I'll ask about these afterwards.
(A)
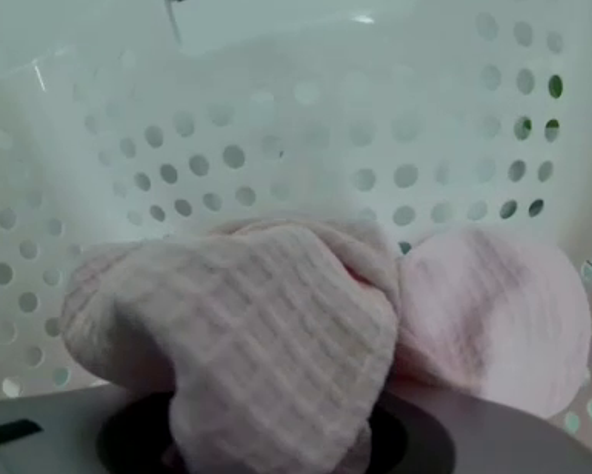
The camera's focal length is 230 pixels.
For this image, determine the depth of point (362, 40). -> 14.6 centimeters or so.
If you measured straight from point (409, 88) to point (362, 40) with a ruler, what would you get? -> Best guess: 5.6 centimeters.
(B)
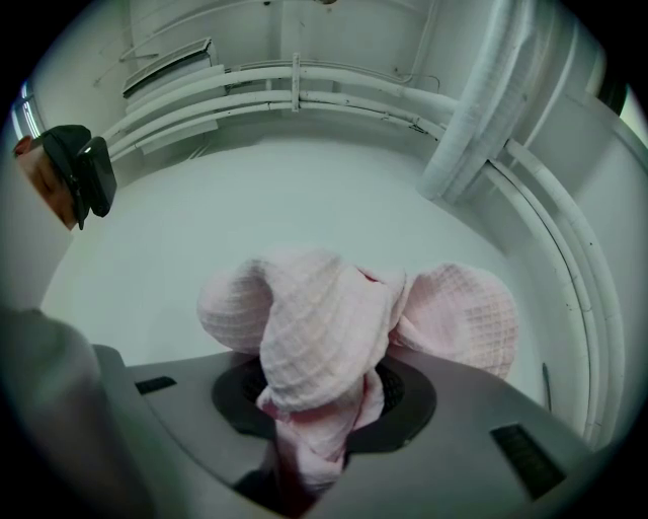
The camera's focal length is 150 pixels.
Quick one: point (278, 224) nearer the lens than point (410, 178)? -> yes
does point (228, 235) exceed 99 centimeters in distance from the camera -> no
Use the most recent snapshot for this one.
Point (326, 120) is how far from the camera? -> Point (326, 120) sits about 126.9 centimeters away.
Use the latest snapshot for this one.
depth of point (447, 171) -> Looks like 62.1 centimeters.
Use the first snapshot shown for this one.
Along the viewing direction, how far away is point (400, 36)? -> Estimated at 14.6 centimeters.
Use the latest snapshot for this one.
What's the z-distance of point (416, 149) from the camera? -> 114.9 centimeters from the camera.
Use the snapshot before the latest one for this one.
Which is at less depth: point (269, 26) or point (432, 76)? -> The closer one is point (269, 26).
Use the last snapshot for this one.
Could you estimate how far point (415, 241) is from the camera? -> Roughly 59.6 centimeters from the viewpoint.
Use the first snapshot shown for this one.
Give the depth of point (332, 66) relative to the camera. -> Around 15.6 centimeters.
